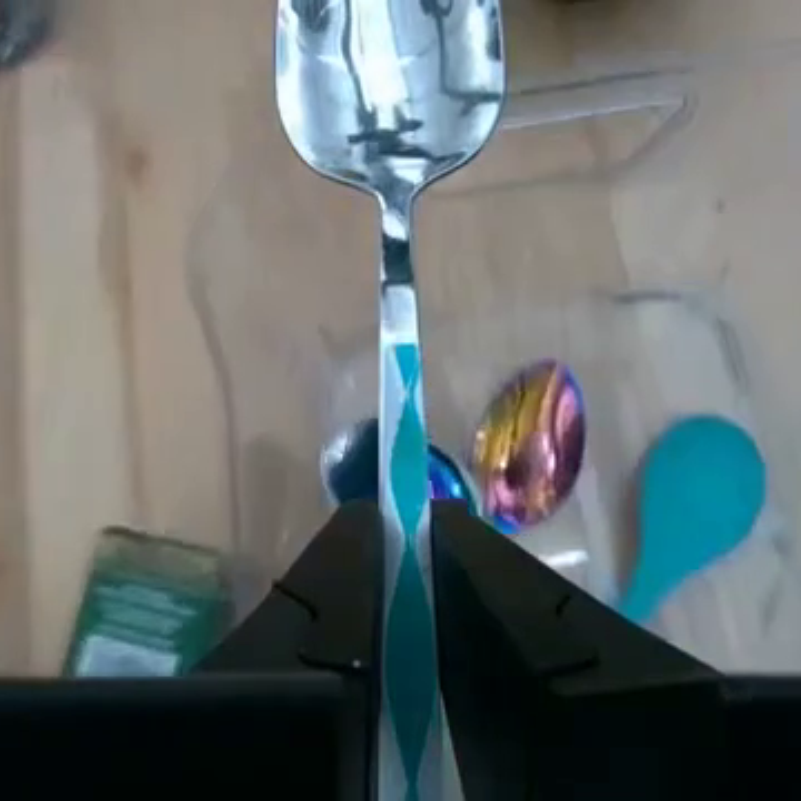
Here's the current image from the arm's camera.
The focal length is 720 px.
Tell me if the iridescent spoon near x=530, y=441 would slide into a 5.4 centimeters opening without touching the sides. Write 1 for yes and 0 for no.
1
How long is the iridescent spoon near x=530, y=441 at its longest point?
It's about 5.2 centimeters long.
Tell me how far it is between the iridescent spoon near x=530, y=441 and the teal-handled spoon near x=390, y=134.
roughly 14.1 centimeters
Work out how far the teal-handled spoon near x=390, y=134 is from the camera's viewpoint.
It's 11.0 centimeters away.
